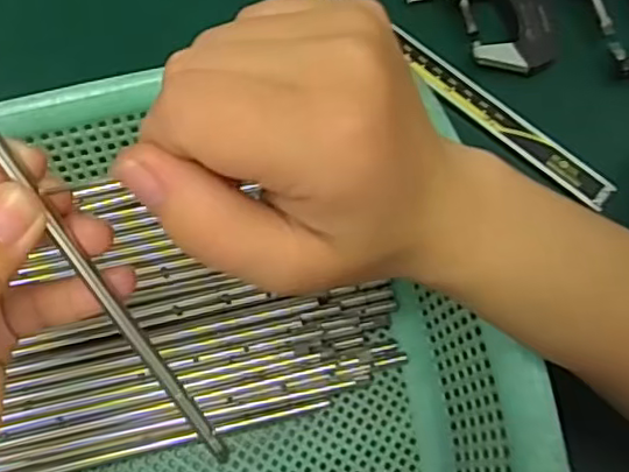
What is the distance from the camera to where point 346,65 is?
16.5 cm

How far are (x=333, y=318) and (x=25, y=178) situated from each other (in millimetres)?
167

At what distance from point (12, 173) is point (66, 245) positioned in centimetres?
2.7

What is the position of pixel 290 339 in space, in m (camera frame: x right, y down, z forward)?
(-0.011, 0.044, 0.315)

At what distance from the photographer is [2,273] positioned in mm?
188

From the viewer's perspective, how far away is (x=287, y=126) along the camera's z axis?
6.22 inches

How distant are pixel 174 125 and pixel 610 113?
0.976 feet

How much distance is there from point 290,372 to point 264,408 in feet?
0.06

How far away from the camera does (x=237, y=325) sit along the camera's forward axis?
0.31 metres

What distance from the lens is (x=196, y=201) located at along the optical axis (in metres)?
0.17

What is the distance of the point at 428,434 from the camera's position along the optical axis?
0.32 meters

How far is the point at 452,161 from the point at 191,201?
0.278 ft

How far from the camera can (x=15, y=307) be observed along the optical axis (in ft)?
0.73

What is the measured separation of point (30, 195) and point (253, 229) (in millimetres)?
63

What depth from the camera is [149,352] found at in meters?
0.23

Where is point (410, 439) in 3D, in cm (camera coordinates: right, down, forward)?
(4.0, 8.6, 32.0)

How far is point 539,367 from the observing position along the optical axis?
25.8cm

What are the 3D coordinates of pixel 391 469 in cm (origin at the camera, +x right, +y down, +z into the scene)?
(3.2, 9.7, 31.6)
